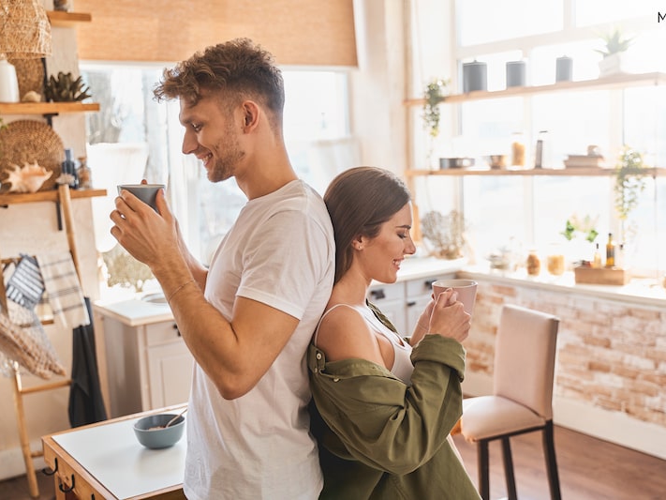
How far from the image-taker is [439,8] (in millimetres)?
5382

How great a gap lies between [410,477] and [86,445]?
3.27 feet

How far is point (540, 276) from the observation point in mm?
4699

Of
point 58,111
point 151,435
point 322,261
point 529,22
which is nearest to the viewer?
point 322,261

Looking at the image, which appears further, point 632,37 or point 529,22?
point 529,22

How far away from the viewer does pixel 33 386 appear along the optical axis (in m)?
4.04

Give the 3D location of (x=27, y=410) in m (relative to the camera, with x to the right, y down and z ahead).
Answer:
(-1.57, 0.83, 4.18)

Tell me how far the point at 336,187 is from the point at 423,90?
386 cm

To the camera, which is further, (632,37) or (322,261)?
(632,37)

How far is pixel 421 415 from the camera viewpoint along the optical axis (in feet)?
4.95

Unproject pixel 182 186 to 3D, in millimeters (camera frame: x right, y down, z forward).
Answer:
(-907, -383, 4868)

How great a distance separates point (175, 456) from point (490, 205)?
361cm

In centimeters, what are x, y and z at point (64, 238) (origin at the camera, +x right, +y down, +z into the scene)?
(-141, -6, 425)

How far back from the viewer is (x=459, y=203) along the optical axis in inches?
218

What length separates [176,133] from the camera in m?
4.82

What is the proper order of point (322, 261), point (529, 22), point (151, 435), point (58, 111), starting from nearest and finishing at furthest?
point (322, 261) → point (151, 435) → point (58, 111) → point (529, 22)

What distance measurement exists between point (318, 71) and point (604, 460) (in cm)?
306

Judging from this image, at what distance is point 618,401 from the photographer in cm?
420

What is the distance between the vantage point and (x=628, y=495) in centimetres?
360

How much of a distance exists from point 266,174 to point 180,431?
2.95ft

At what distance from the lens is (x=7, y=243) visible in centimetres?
410

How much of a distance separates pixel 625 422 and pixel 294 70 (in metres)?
2.94

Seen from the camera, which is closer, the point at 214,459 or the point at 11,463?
the point at 214,459
